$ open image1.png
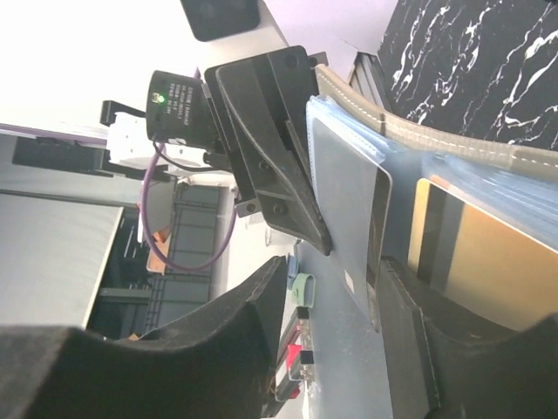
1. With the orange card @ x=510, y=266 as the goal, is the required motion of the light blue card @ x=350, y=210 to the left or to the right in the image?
right
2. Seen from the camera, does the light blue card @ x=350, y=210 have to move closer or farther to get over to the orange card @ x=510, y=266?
closer
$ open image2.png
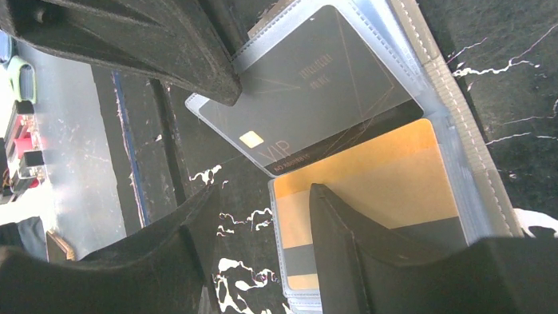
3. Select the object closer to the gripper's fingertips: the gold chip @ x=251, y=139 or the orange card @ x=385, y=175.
the gold chip
